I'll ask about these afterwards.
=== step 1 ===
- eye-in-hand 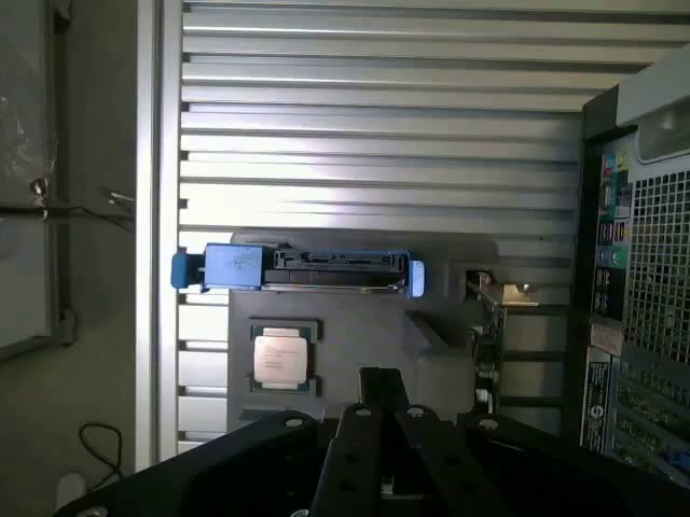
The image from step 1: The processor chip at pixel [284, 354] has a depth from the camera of 339 mm.
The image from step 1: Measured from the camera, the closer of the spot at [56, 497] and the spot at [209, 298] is the spot at [209, 298].
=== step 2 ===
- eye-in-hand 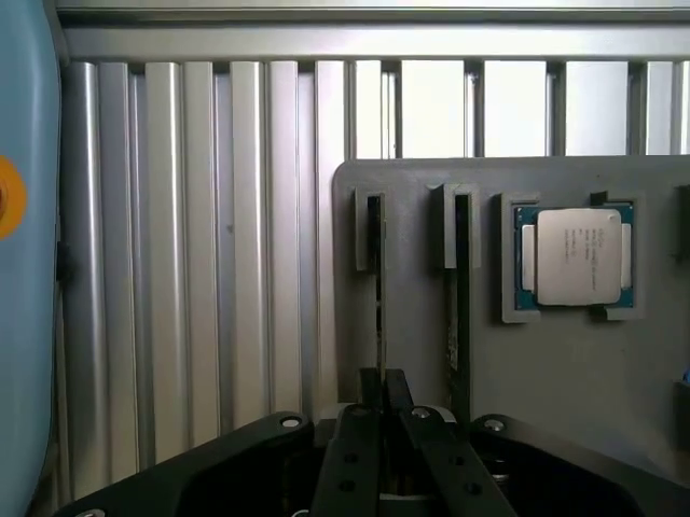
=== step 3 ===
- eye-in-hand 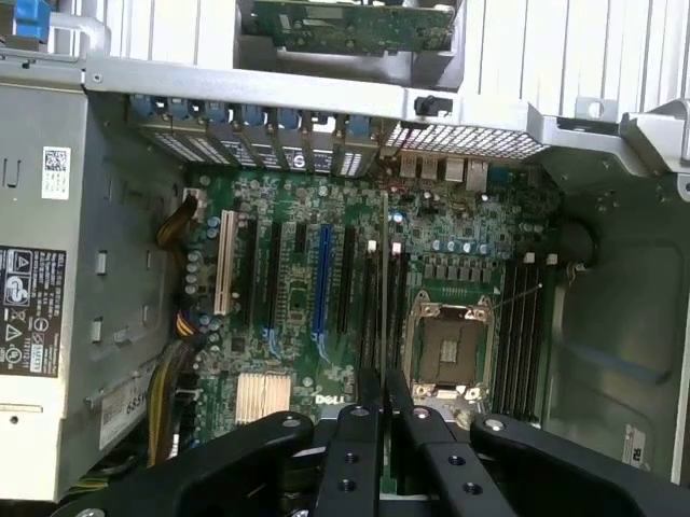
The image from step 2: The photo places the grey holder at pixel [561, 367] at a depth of 199 mm.
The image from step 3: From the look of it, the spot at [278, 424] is 102 mm from the camera.
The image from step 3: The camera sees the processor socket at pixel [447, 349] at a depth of 376 mm.
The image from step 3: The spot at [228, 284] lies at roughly 355 mm from the camera.
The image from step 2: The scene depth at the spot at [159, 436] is 204 mm.
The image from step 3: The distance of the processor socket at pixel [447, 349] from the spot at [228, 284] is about 199 mm.
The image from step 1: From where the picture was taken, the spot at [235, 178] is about 357 mm away.
